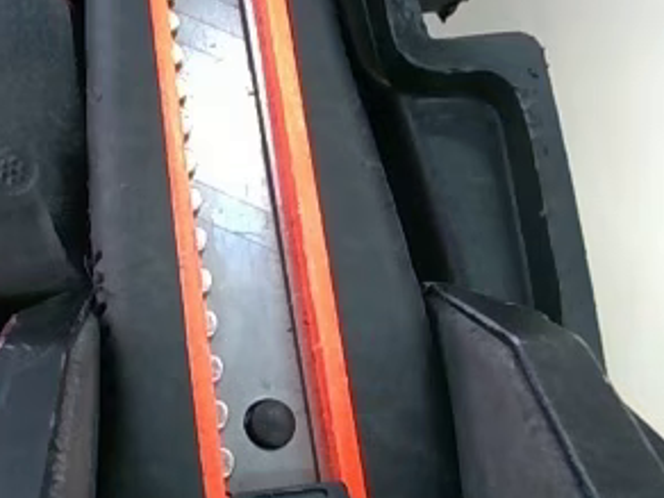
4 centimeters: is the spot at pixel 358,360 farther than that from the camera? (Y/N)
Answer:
Y.
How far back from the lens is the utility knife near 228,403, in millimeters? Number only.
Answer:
87
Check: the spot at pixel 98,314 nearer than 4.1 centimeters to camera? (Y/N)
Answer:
N.
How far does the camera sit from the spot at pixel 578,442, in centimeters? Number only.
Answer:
6.8
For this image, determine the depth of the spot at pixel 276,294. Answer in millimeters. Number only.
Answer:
92
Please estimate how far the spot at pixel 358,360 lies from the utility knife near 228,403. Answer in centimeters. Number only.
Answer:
1.3
